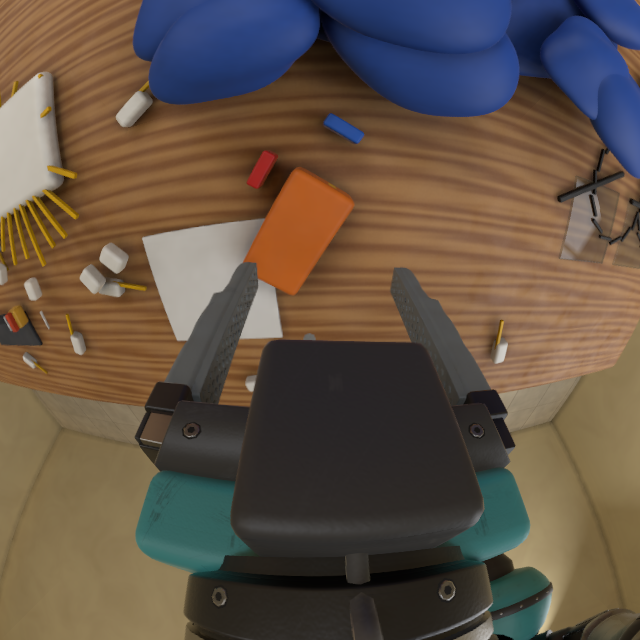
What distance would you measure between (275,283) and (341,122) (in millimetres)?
129

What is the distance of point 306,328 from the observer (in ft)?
0.92

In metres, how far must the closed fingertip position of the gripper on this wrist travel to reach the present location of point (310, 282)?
0.09

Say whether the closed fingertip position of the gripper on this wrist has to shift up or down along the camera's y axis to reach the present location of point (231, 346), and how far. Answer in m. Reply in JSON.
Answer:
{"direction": "down", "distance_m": 0.037}

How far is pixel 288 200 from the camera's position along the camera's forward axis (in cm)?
18.1

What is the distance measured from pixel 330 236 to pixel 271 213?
45 millimetres

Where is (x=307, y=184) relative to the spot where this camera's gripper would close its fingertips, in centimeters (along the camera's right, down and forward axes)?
(-1.2, -6.5, 0.8)

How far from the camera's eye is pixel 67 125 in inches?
5.70

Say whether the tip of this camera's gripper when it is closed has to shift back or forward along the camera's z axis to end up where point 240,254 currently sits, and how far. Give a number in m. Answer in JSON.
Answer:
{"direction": "forward", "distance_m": 0.064}

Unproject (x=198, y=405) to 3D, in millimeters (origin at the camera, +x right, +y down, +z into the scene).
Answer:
(-30, 21, 63)

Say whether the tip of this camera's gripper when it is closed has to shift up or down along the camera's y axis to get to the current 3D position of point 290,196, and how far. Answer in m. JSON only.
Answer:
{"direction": "up", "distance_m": 0.058}

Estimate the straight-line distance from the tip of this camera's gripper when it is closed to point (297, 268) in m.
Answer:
0.05

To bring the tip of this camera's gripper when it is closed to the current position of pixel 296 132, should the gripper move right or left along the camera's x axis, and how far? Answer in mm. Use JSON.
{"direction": "left", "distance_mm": 21}

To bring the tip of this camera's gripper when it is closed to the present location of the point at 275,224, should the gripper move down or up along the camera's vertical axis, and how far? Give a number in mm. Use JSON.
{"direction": "up", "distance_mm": 42}

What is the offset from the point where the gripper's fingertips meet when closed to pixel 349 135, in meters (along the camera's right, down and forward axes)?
(0.016, -0.097, -0.006)

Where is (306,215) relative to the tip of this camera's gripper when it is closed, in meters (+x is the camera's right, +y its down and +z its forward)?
(-0.013, -0.047, 0.021)

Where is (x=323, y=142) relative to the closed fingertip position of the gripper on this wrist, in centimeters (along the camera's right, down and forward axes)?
(-0.1, -10.6, 1.6)

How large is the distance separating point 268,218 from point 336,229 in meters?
0.05

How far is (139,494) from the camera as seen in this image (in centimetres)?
149.2

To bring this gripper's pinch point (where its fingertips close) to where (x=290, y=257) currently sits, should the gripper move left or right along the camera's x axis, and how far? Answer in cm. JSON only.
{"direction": "left", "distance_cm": 2.5}
